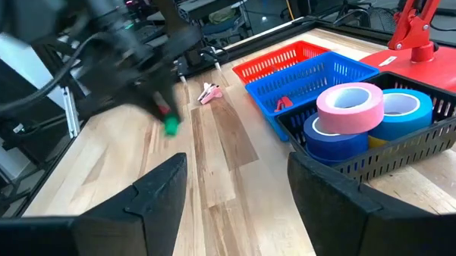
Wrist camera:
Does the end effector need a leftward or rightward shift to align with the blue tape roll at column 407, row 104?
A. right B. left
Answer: A
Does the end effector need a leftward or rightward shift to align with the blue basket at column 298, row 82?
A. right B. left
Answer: A
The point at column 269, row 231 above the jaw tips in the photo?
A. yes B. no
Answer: B
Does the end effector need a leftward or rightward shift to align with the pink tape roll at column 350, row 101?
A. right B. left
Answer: A
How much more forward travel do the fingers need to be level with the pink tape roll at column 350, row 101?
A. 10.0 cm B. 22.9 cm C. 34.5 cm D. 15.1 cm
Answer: D
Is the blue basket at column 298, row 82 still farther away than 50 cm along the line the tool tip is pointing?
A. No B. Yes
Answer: A
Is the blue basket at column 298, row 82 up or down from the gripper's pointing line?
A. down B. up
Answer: A
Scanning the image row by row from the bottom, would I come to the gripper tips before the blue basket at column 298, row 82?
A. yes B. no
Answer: A
